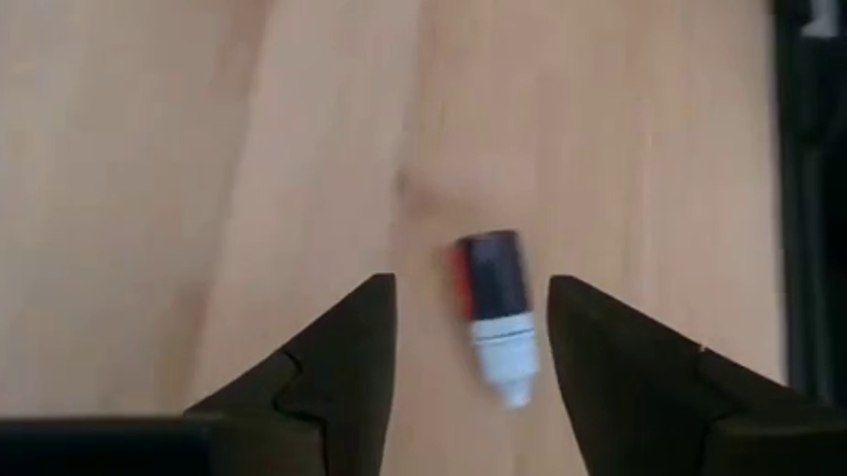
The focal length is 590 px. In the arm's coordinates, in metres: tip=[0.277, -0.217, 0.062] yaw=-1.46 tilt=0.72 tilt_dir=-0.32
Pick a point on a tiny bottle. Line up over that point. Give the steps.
Tiny bottle: at (494, 310)
Going straight down, the gripper lands at: (379, 332)
Offset right in the picture ≈ 0.029 m
Offset up in the picture ≈ 0.006 m
Picture right, in the arm's axes = (cos(yaw), sin(yaw)) = (cos(-1.46), sin(-1.46)) = (0.111, -0.994)
Picture up, in the arm's axes = (-sin(yaw), cos(yaw)) = (0.994, 0.111)
Move = offset right × picture right + offset up × picture up = 0.029 × (0.111, -0.994) + 0.006 × (0.994, 0.111) = (0.009, -0.028) m
Goal = tip + move = (0.277, -0.217) + (0.009, -0.028) = (0.286, -0.245) m
Distance to move = √(0.009² + (-0.028)²) = 0.029 m
Already lined up (within 0.02 m)? 0.029 ≥ 0.02, so no
